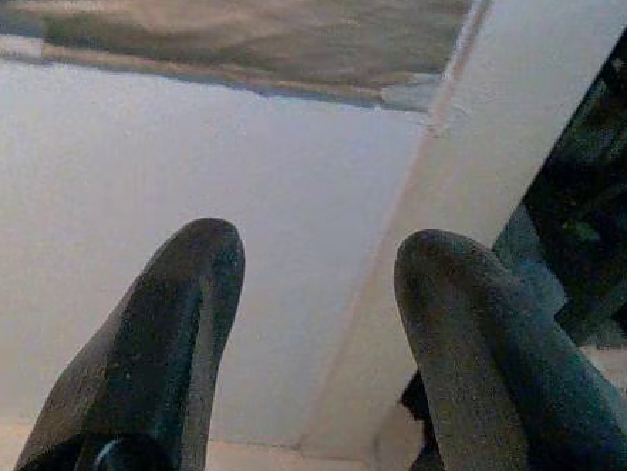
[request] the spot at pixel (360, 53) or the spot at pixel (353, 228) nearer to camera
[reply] The spot at pixel (360, 53).
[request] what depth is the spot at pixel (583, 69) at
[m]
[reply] Approximately 0.396 m.
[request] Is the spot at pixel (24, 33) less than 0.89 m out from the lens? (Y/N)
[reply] Y
